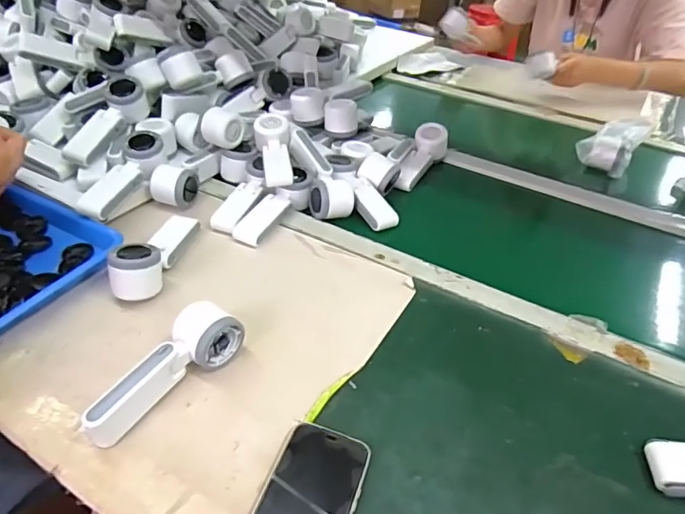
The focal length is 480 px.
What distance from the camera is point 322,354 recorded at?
535mm

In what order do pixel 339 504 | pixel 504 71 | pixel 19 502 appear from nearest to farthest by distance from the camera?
pixel 339 504 → pixel 19 502 → pixel 504 71

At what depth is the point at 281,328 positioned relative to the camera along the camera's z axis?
0.56m

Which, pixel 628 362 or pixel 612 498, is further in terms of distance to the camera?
pixel 628 362

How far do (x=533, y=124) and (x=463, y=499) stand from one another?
1.24 metres

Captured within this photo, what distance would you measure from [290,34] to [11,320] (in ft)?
2.78

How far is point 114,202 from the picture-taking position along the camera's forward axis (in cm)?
67.9

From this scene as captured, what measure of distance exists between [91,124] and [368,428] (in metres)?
0.62

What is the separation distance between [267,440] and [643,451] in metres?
0.36

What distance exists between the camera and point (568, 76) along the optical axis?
1.21m

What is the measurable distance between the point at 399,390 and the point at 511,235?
1.25m

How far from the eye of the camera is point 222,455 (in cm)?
44.2

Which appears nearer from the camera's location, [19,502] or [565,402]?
[565,402]

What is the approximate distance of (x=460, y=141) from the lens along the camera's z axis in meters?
1.68

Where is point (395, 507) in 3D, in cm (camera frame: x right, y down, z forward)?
(4.6, 21.5, 41.6)

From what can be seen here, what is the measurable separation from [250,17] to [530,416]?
3.409ft

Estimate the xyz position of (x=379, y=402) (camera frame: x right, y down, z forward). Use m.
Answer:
(0.038, 0.150, 0.499)

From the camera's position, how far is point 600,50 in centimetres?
134.6

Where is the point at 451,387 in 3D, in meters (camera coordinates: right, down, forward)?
(0.117, 0.139, 0.516)

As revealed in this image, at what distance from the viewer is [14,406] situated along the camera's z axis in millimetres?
475

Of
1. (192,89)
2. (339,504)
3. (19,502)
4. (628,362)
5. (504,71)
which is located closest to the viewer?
(339,504)

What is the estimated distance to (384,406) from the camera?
496 millimetres

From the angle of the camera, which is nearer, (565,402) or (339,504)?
(339,504)
